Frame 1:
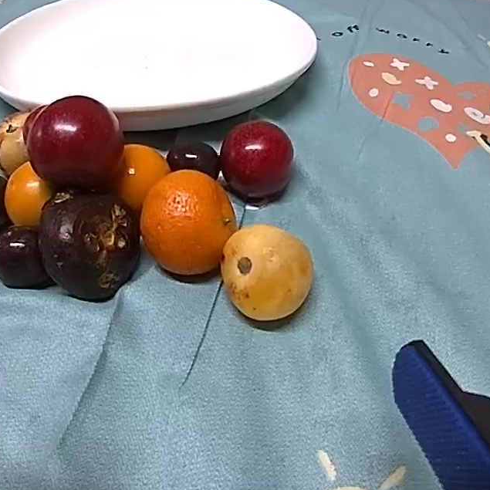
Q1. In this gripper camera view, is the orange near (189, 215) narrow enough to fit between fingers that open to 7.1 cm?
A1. yes

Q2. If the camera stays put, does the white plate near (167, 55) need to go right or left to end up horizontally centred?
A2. right

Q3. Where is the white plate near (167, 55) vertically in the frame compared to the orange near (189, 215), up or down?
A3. up

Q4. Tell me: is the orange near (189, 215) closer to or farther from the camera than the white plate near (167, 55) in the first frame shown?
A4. closer

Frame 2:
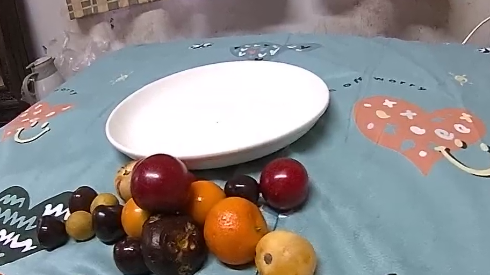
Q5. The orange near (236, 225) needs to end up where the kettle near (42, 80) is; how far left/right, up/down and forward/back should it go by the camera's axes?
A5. left 66.7 cm, up 38.0 cm, forward 73.0 cm

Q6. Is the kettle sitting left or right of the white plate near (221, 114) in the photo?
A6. left

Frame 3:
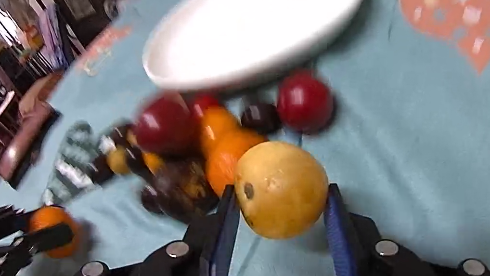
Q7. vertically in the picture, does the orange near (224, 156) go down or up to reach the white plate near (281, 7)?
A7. up

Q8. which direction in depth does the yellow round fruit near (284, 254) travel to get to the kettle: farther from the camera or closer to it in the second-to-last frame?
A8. farther

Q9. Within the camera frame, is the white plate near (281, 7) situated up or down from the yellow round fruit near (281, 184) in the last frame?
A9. up

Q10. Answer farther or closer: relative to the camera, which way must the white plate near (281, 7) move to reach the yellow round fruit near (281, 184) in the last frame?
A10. closer

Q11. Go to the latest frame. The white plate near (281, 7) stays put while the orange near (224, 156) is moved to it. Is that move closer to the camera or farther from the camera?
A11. farther

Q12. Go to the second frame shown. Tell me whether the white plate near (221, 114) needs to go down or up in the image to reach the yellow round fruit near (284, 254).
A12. down

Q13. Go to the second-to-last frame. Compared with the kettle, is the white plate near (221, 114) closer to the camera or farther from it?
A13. closer

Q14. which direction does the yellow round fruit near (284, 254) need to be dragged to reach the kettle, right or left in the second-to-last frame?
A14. left

